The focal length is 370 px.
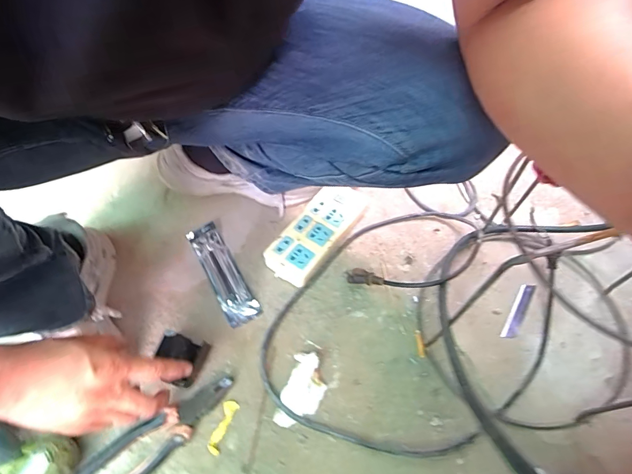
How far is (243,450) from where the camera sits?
1.500ft

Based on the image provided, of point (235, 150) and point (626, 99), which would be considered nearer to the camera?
point (626, 99)

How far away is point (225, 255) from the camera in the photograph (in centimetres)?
59.0

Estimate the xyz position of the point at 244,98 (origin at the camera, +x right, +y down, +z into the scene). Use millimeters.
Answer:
(-73, -143, 379)

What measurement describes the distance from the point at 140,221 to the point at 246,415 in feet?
1.17

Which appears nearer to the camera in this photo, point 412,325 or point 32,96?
point 32,96

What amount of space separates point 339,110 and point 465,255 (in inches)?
13.41

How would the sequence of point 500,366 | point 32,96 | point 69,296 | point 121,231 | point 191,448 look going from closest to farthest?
point 32,96, point 69,296, point 191,448, point 500,366, point 121,231

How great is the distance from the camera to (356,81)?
32.7cm

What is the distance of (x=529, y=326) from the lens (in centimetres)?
53.3

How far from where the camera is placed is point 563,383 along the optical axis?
0.49 m

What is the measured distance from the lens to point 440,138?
0.32m

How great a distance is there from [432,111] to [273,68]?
0.15 metres

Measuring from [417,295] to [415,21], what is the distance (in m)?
0.37

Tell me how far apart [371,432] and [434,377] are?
112mm

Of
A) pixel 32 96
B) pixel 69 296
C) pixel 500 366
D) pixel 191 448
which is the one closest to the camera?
pixel 32 96

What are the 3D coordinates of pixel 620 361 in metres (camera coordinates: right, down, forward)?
(0.409, 0.167, 0.497)

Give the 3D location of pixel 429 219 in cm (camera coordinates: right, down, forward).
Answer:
(19.3, -3.0, 62.9)

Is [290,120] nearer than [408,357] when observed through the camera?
Yes

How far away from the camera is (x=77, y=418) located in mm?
368

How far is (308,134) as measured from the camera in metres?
0.38

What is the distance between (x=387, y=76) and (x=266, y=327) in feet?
1.22

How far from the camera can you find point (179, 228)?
621 millimetres
